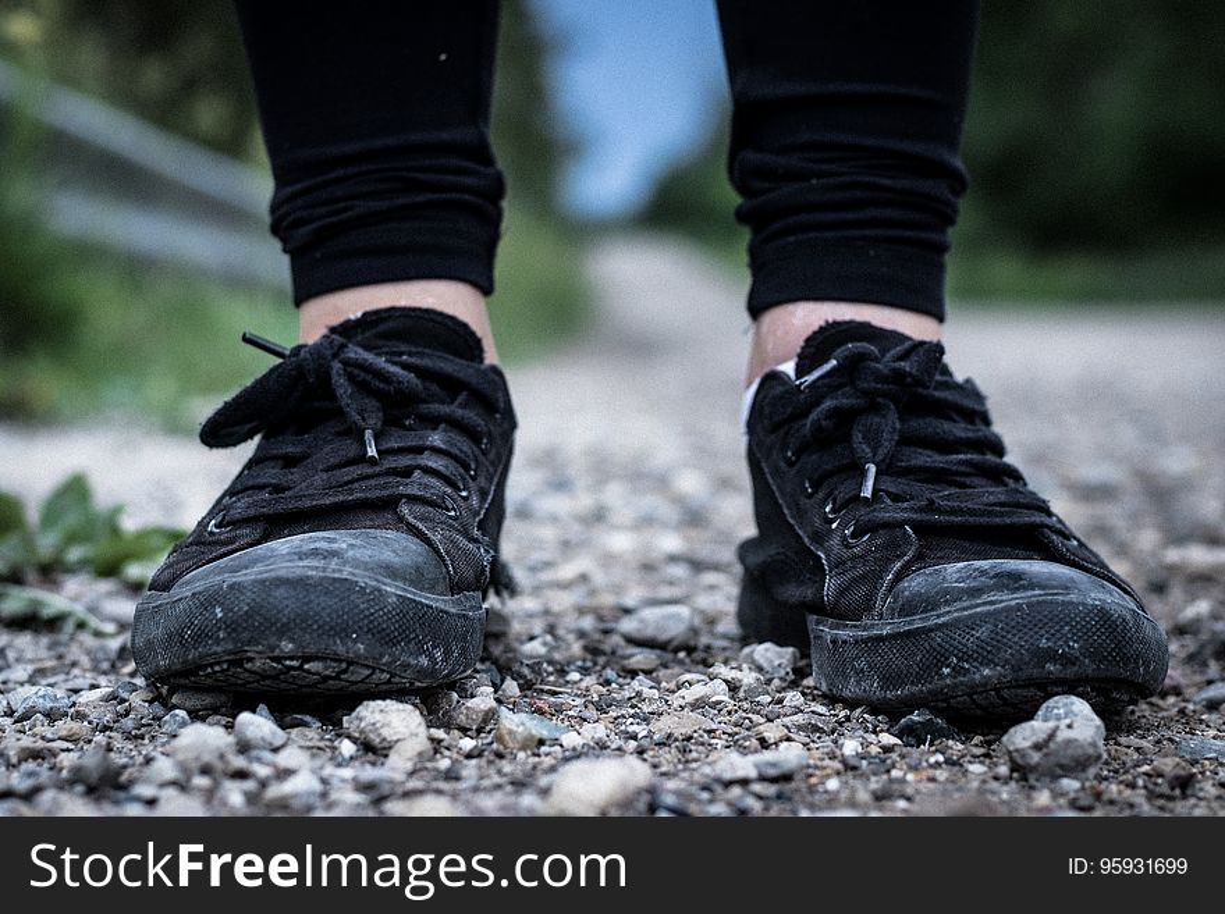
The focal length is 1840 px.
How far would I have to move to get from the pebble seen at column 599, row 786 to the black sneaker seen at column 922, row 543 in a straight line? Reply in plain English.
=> Straight-line distance, the pebble seen at column 599, row 786 to the black sneaker seen at column 922, row 543: 5.8 in.
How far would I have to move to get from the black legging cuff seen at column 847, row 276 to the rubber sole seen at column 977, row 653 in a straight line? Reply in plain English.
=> Straight-line distance, the black legging cuff seen at column 847, row 276 to the rubber sole seen at column 977, row 653: 6.2 in.
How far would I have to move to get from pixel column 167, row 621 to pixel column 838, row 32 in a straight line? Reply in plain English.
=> Straight-line distance, pixel column 167, row 621 to pixel column 838, row 32: 11.9 in.
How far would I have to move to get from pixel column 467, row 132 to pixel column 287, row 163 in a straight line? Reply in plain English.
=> Straight-line distance, pixel column 467, row 132 to pixel column 287, row 163: 2.5 in.
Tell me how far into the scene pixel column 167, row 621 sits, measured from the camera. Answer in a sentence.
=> The scene depth at pixel column 167, row 621 is 21.9 in.
